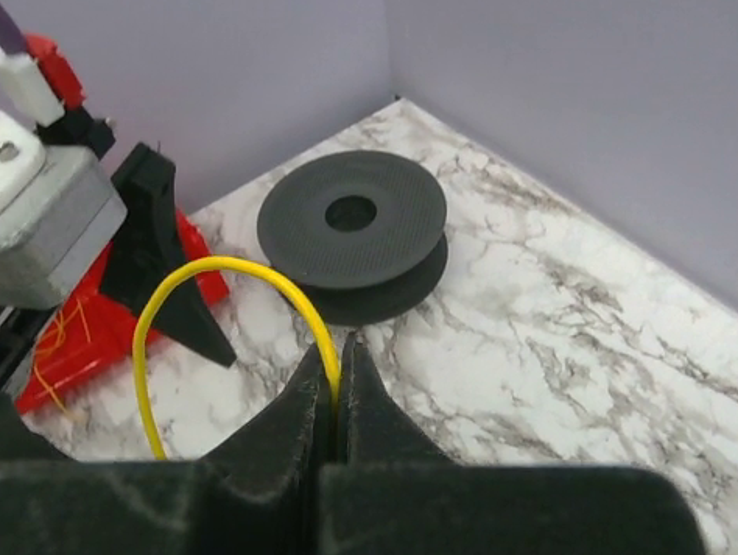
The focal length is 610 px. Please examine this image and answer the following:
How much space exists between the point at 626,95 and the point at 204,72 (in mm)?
456

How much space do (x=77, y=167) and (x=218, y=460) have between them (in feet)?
0.376

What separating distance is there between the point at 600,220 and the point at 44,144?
62.4 centimetres

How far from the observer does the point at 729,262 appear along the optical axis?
57.4 cm

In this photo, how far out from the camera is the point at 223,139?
0.768 m

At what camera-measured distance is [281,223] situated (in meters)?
0.643

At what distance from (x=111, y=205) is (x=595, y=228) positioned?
0.600m

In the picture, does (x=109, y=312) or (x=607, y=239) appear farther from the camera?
(x=607, y=239)

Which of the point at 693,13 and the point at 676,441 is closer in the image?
the point at 693,13

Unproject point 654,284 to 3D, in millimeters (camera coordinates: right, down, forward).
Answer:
(292, 7, 622)

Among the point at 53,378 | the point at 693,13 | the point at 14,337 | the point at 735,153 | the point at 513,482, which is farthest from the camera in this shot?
the point at 53,378

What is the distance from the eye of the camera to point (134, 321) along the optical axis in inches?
23.96

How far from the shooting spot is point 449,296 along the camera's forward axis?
64.1 centimetres

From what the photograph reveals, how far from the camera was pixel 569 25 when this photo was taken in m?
0.577

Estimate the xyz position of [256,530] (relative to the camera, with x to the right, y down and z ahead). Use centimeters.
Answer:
(-0.9, 1.9, 4.6)

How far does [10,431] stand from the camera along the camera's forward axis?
190mm

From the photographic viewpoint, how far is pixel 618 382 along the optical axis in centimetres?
55.8

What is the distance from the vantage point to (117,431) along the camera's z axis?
0.586 meters

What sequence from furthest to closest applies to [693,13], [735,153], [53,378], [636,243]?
[636,243], [53,378], [735,153], [693,13]

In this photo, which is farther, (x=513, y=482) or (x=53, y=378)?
(x=53, y=378)

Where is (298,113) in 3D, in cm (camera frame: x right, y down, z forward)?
(-9.5, -22.0, 81.9)

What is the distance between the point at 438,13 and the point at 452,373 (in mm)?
430

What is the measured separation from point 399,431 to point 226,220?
69.3 cm
